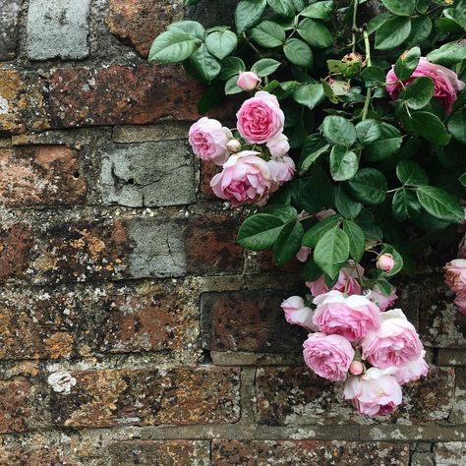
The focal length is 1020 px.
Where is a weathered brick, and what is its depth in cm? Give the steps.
Position in the image: (148, 398)
Edge pixels: (52, 402), (237, 392)
Size in the image = sqrt((237 - 52)^2 + (402 - 392)^2) = 185 px
Real size ≈ 22.6 cm
Depth = focal length * real size / size in the image = 1020 * 22.6 / 185 = 124.6 cm
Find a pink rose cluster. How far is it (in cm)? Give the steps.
Position in the image: (358, 342)
Edge pixels: (313, 287), (401, 399)
Size in the image = sqrt((401 - 313)^2 + (399 - 287)^2) = 142 px
Real size ≈ 15.3 cm
Depth = focal length * real size / size in the image = 1020 * 15.3 / 142 = 109.9 cm
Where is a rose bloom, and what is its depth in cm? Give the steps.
Position in the image: (345, 315)
Edge pixels: (316, 310), (379, 321)
Size in the image = sqrt((379 - 316)^2 + (321 - 310)^2) = 64 px
Real size ≈ 6.9 cm
Depth = focal length * real size / size in the image = 1020 * 6.9 / 64 = 110.0 cm
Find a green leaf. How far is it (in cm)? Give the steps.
Position in the image: (173, 47)
Edge pixels: (148, 54), (199, 39)
Size in the image = sqrt((199 - 148)^2 + (54 - 39)^2) = 53 px
Real size ≈ 6.0 cm
Depth = focal length * real size / size in the image = 1020 * 6.0 / 53 = 115.5 cm
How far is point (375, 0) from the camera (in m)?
1.211
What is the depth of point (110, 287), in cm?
124.4
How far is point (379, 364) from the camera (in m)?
1.090
